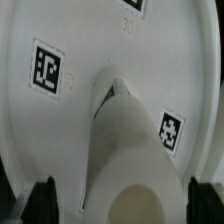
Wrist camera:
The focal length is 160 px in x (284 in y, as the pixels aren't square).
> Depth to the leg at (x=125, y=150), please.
I'd estimate 6.0 cm.
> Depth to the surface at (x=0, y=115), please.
I'd estimate 13.5 cm.
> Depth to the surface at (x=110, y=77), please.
I'd estimate 13.1 cm.
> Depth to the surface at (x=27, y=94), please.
I'd estimate 14.2 cm.
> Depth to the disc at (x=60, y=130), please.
I'd estimate 15.2 cm.
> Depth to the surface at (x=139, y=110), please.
I'd estimate 8.3 cm.
